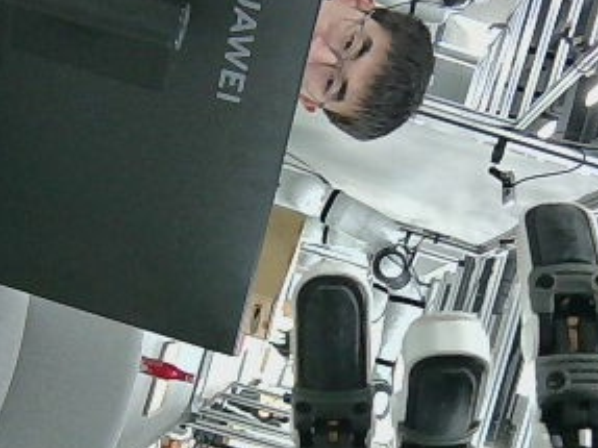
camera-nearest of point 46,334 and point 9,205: point 9,205
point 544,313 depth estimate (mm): 187
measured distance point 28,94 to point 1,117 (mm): 31
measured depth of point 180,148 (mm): 764
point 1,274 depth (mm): 827
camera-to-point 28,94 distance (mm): 773
